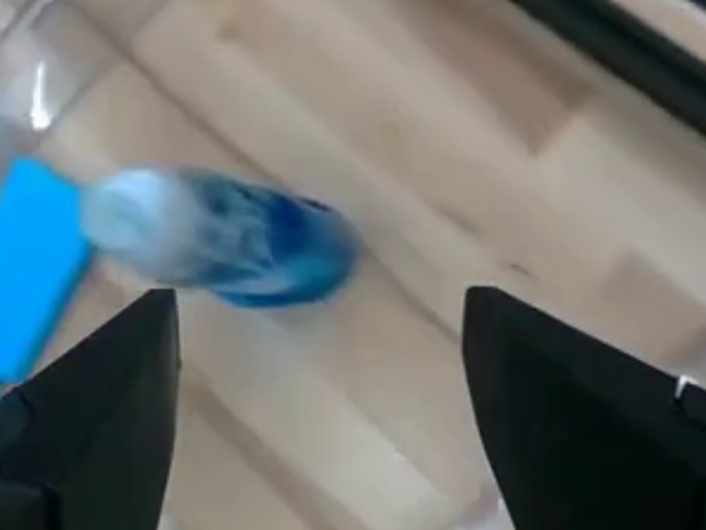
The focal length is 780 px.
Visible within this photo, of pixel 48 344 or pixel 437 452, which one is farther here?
pixel 48 344

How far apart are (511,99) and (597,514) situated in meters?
0.294

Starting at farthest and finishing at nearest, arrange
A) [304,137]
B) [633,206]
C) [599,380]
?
1. [304,137]
2. [633,206]
3. [599,380]

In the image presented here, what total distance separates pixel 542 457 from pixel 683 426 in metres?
0.020

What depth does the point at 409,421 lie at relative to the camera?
1.163ft

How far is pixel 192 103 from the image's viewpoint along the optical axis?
0.390 meters

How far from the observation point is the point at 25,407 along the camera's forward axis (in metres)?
0.069

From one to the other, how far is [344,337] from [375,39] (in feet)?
0.466

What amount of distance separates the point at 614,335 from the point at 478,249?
0.065 metres

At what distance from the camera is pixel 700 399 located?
0.254 ft

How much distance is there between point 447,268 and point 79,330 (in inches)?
7.50

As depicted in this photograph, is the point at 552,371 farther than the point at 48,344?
No

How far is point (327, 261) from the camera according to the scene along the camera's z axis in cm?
32.3

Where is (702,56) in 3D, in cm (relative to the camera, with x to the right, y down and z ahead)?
(14.2, -8.6, 32.8)

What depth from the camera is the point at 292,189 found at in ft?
1.228

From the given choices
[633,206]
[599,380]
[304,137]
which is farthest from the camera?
[304,137]

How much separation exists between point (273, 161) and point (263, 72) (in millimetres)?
46

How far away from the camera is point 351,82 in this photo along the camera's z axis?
0.370 meters

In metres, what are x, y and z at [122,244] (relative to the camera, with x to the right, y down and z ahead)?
(-0.066, -0.006, 0.218)

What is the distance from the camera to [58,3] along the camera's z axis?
1.363 ft

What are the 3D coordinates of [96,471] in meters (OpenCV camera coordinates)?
(-0.022, 0.018, 0.066)

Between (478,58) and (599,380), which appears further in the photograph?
(478,58)

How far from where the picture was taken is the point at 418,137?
36.1cm
